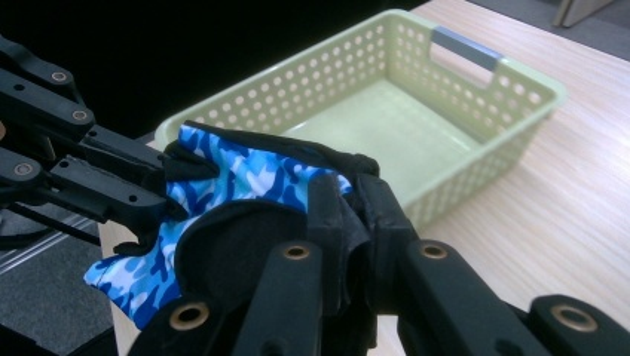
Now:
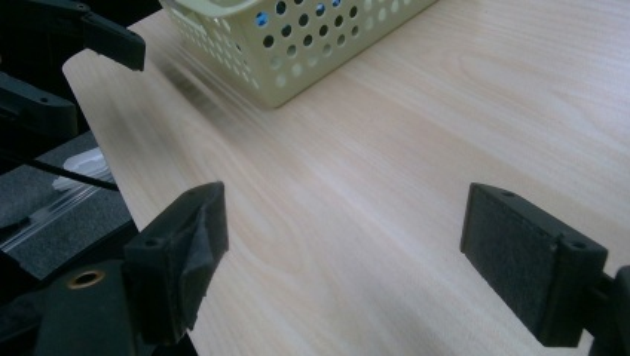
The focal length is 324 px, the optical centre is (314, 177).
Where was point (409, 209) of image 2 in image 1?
out of view
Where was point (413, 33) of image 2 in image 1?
hidden
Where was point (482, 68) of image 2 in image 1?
hidden
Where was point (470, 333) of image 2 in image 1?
out of view
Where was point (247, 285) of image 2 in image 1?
out of view
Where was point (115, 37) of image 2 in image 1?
moved
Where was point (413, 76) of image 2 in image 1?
hidden
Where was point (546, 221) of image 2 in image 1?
on the gripper
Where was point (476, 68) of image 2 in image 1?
hidden
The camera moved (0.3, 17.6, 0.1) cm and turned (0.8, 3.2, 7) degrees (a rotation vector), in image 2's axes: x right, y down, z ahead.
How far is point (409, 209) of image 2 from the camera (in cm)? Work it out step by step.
In image 1: out of view, so can't triangulate
Depth by eye ≈ 17.9 cm
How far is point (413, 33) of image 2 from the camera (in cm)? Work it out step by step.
In image 1: hidden, so can't triangulate
Depth by eye ≈ 27.6 cm
